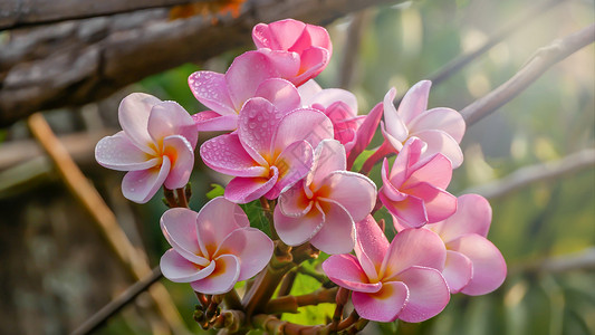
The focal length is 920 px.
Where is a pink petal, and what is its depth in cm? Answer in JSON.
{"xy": [258, 128], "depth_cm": 45.1}
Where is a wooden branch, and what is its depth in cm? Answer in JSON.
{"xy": [528, 74], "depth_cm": 58.0}
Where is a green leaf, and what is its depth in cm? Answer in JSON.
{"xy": [308, 310], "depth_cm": 58.6}
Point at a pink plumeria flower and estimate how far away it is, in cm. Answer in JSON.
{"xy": [266, 150], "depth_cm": 45.2}
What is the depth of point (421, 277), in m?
0.445
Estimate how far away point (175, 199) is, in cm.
47.7
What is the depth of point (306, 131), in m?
0.446
